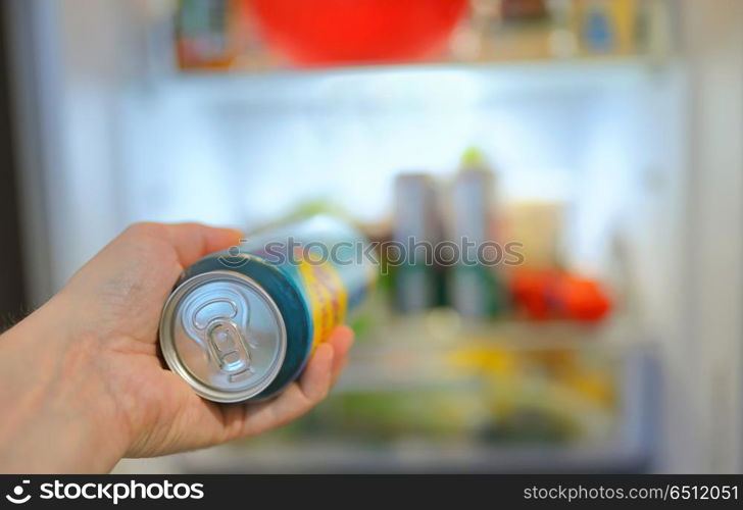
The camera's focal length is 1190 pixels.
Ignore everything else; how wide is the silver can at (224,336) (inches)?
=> Somewhere near 2.1 in.
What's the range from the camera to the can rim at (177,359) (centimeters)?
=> Close to 49.4 cm.
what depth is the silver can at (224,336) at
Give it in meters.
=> 0.482 m.
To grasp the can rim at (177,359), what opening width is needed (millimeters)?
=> 55 mm wide.
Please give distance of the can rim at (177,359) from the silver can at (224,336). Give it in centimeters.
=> It comes to 2.6 cm.
